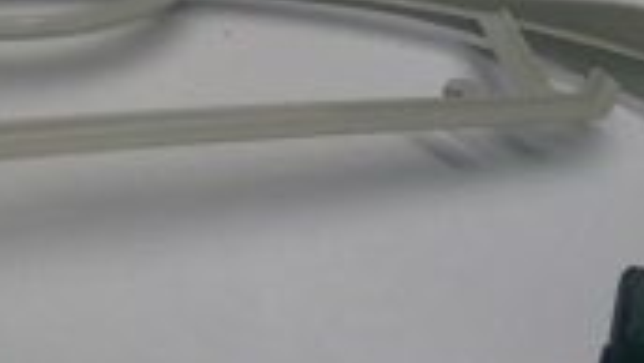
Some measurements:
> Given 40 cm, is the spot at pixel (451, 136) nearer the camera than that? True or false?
True.
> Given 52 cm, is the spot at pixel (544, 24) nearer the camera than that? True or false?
True.
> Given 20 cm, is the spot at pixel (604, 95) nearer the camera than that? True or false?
False.
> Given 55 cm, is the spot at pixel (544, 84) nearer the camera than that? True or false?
True.
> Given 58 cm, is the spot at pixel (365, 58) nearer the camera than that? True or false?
True.
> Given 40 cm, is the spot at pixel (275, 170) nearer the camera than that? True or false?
True.
